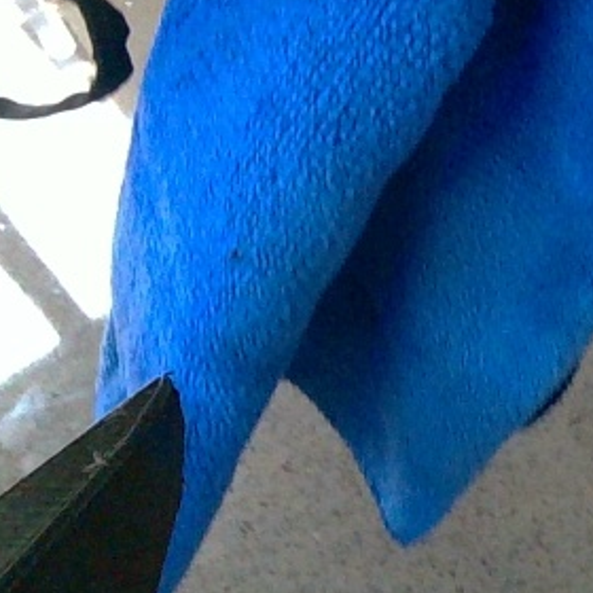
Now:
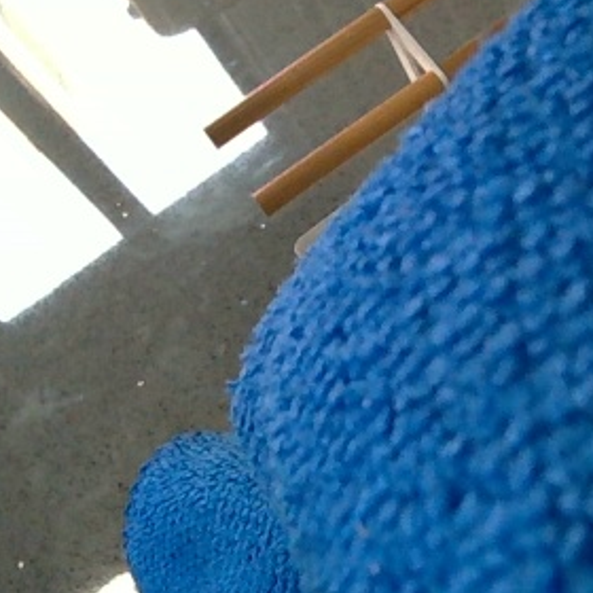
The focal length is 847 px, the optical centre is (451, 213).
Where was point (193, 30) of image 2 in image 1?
hidden
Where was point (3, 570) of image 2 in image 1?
out of view
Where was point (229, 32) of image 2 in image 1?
hidden
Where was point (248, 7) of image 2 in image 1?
hidden
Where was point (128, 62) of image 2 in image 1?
[114, 128]
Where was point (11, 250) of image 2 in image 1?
out of view
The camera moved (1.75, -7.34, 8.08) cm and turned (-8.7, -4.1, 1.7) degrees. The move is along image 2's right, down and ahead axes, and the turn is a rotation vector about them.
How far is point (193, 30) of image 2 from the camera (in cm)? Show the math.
Match in image 1: hidden, so can't triangulate
Depth ~ 85.2 cm
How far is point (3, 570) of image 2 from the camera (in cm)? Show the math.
Match in image 1: out of view, so can't triangulate
Depth ~ 46.8 cm
